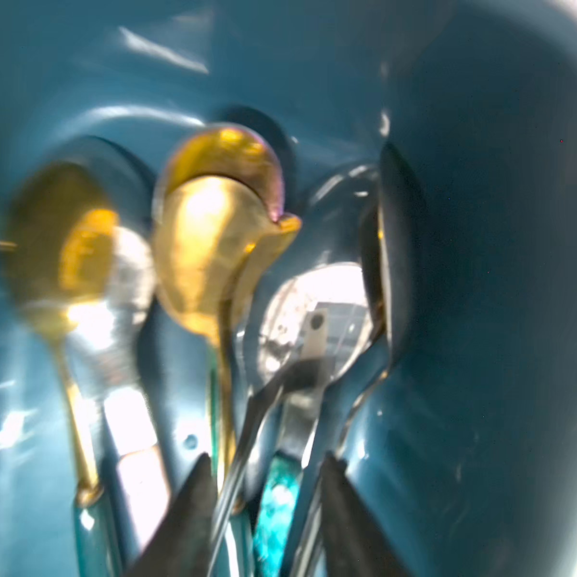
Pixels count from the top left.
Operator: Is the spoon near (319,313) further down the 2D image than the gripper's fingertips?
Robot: no
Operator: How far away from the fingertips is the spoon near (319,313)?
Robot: 47 millimetres
